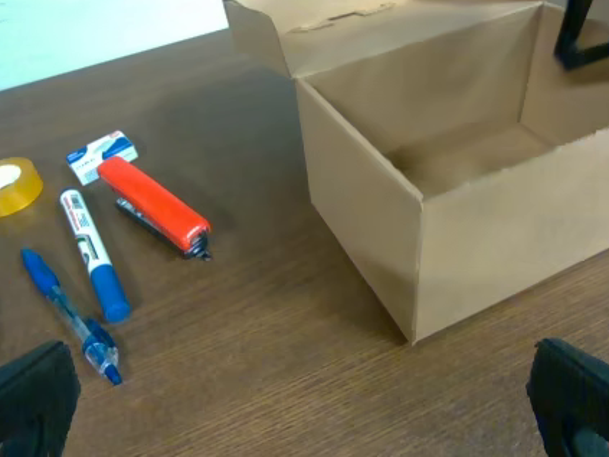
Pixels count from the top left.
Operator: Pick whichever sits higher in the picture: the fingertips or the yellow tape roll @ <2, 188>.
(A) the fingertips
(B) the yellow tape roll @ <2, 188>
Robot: (B) the yellow tape roll @ <2, 188>
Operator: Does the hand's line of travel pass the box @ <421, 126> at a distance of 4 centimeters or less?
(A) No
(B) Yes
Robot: (A) No
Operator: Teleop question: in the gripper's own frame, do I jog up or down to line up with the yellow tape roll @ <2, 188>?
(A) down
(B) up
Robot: (A) down
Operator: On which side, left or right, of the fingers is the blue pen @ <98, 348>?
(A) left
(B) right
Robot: (A) left
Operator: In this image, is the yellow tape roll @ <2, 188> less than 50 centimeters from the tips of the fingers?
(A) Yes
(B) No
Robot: (A) Yes
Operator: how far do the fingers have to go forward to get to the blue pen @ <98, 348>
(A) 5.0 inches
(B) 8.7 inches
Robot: (A) 5.0 inches
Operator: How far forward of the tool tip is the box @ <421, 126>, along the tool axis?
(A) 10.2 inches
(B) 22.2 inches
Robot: (A) 10.2 inches
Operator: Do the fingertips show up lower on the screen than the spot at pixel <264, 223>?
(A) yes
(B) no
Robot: (A) yes
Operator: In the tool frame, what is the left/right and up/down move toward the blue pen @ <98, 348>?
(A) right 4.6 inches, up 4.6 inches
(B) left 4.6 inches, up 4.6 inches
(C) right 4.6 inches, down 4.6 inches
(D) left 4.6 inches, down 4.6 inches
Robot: (D) left 4.6 inches, down 4.6 inches
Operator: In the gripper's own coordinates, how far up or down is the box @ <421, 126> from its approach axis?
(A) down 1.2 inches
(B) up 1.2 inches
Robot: (A) down 1.2 inches
